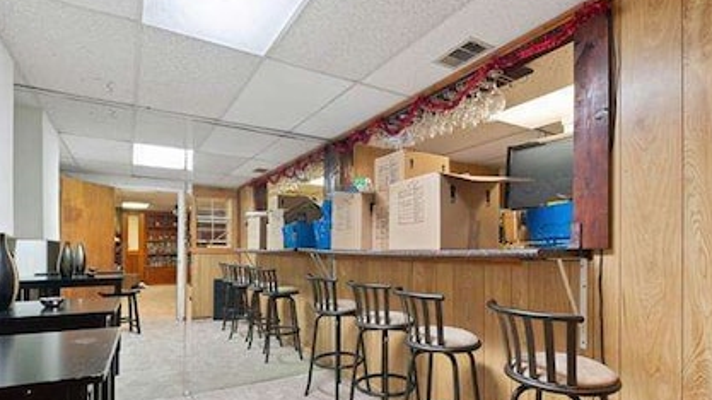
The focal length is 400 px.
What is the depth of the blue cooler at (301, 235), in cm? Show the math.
Edge pixels: (282, 235), (315, 235)
Real span: about 31.1 cm
Span in pixels = 315 - 282 = 33 px
Depth = focal length * real span / span in pixels = 400 * 31.1 / 33 = 377.0 cm
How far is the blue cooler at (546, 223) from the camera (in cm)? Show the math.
Edge pixels: (525, 223), (573, 223)
Real span: about 26.2 cm
Span in pixels = 573 - 525 = 48 px
Depth = focal length * real span / span in pixels = 400 * 26.2 / 48 = 218.3 cm
